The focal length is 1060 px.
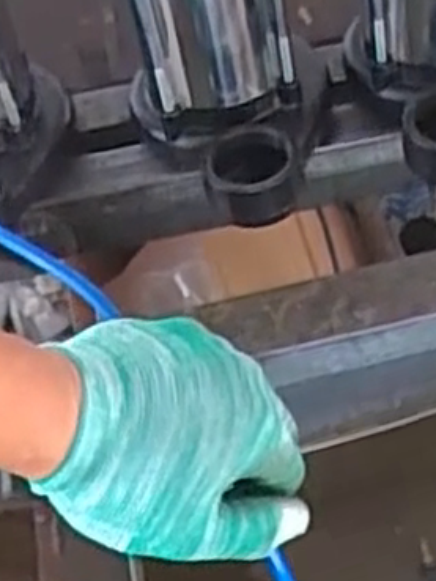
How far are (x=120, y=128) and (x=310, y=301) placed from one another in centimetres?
18.8

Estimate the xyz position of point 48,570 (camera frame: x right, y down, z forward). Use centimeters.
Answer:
(-7.6, 12.7, 49.9)

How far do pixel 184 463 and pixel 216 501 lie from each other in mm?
21

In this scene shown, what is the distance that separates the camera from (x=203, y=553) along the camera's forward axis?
0.45 meters

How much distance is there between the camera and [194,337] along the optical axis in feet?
1.61

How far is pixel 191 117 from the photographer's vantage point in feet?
2.01

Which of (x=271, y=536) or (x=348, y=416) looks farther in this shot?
(x=348, y=416)

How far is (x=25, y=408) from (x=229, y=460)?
0.09 meters

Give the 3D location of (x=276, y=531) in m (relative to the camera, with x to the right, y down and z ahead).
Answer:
(0.025, 0.103, 0.457)

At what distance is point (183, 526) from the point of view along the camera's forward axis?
0.44 m

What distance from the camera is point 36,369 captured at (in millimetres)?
422

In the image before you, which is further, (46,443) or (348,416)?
(348,416)

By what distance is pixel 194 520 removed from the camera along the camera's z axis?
0.44m

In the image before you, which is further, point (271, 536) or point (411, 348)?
point (411, 348)

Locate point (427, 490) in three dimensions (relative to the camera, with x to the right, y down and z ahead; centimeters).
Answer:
(14.0, 13.4, 70.3)

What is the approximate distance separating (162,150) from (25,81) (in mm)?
108

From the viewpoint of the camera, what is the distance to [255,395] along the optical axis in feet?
1.52

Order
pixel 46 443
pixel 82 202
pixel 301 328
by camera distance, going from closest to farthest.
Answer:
pixel 46 443
pixel 301 328
pixel 82 202

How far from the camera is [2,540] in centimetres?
64.4

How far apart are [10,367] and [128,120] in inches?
11.90

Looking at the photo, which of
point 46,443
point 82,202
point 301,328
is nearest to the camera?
point 46,443

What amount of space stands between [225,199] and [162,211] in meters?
0.10

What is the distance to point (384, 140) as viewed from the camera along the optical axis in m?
0.64
